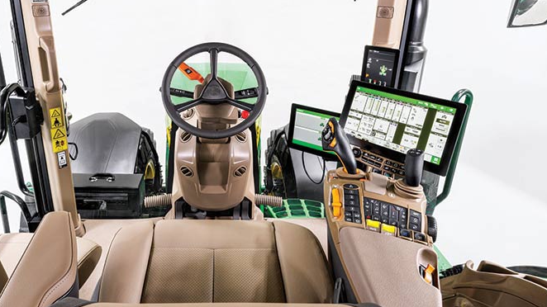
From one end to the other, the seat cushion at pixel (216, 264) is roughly 0.6 meters.
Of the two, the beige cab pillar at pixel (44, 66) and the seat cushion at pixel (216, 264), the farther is the beige cab pillar.
